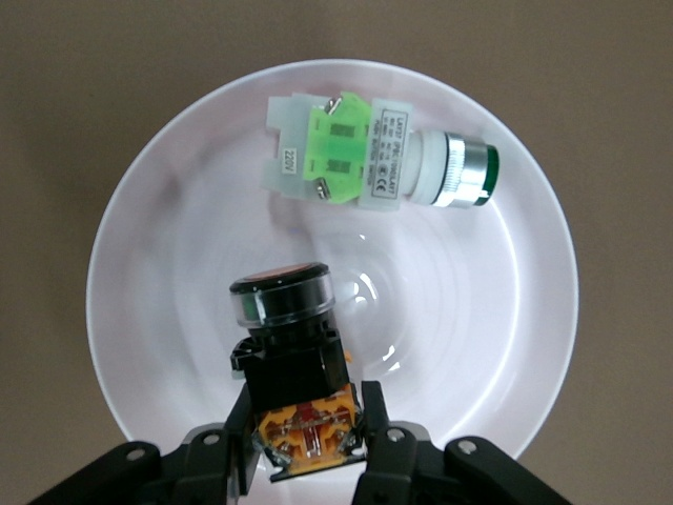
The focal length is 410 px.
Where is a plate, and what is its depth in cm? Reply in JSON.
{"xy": [456, 309], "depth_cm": 17.1}
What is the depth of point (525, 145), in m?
0.170
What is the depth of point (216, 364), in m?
0.166
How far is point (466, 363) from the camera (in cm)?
17.3
